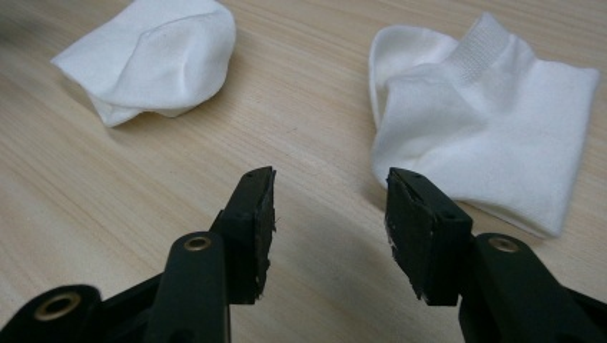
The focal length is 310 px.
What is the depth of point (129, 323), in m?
0.060
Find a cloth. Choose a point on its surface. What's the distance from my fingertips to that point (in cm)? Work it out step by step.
Where the fingertips would meet: at (327, 189), depth ≈ 11.2 cm
Cloth: at (481, 107), depth ≈ 12.9 cm
Forward = object depth - fingertip depth = 12.9 - 11.2 = 1.7 cm
Right of the fingertips ≈ 6.6 cm
Down from the fingertips ≈ -3.3 cm
Distance = sqrt(forward^2 + right^2 + down^2) = sqrt(1.7^2 + 6.6^2 + (-3.3)^2) = 7.6 cm
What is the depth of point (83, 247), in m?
0.127
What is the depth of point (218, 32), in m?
0.149
